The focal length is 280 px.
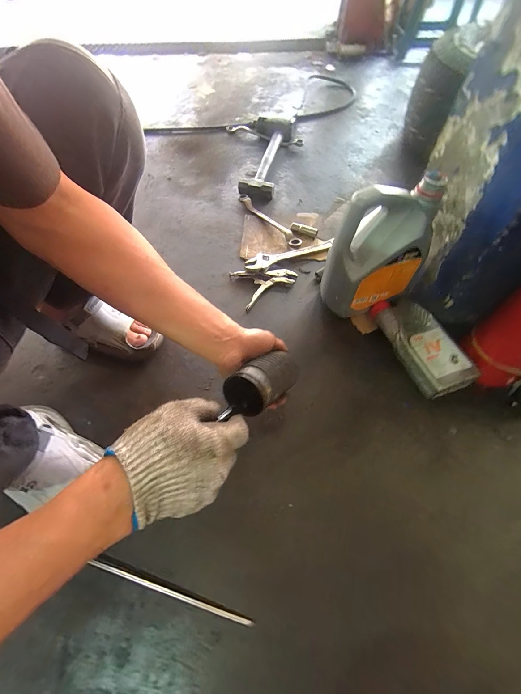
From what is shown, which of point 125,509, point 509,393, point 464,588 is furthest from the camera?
point 509,393

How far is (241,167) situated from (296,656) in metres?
1.289

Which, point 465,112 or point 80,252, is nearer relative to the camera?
point 80,252

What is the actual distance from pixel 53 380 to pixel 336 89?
1760mm

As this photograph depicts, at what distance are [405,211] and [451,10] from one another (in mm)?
1930

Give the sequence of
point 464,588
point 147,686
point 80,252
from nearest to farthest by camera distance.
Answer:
1. point 80,252
2. point 147,686
3. point 464,588

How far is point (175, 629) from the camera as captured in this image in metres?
0.405

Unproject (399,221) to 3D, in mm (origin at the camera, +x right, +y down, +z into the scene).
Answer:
(244, -220, 485)

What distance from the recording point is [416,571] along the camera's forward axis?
0.436 m

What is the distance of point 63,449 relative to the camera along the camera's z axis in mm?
459

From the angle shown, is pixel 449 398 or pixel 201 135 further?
pixel 201 135

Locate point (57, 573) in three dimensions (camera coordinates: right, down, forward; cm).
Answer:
(-15.0, 16.8, 20.4)

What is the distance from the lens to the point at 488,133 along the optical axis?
1.444ft

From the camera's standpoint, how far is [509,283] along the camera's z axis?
0.507 metres

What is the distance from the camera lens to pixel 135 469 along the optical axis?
220 millimetres

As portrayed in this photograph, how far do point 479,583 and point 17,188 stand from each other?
75.5cm

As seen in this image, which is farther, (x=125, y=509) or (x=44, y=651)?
(x=44, y=651)

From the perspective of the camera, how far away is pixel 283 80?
1.437 meters

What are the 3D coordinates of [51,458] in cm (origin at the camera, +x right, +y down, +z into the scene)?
(-33.3, 17.7, 44.1)

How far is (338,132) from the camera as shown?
110.0 centimetres

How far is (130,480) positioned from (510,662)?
1.926 ft

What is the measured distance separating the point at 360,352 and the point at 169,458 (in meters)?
0.491

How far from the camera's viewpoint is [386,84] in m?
1.306
